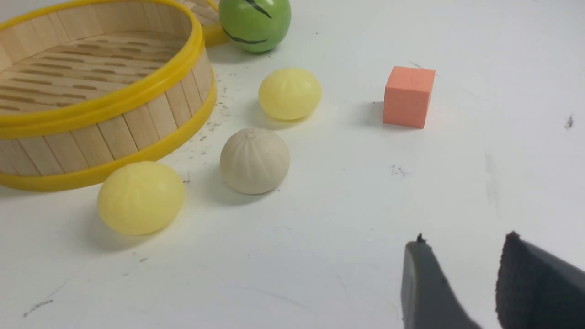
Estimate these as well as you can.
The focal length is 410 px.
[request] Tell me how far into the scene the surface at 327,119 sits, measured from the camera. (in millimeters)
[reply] 366 millimeters
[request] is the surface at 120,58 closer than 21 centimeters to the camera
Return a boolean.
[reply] False
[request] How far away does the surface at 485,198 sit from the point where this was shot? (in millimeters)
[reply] 288 millimeters
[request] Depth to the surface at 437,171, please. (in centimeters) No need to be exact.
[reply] 31 centimeters
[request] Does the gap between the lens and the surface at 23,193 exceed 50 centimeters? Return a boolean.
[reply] False
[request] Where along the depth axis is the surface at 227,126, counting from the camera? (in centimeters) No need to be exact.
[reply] 37 centimeters
